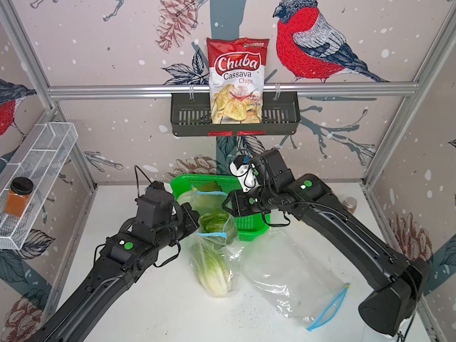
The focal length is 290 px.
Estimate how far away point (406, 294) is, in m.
0.449
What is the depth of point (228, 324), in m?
0.869
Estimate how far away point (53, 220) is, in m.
1.012
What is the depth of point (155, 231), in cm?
54.7
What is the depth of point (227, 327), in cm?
85.9
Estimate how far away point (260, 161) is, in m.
0.592
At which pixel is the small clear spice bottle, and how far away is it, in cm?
(350, 204), 101.6 cm
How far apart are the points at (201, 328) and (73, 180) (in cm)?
75.6
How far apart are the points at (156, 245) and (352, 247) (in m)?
0.352
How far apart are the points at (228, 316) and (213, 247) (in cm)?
24.5
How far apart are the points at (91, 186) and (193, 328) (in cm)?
76.0
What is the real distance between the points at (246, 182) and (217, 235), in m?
0.149
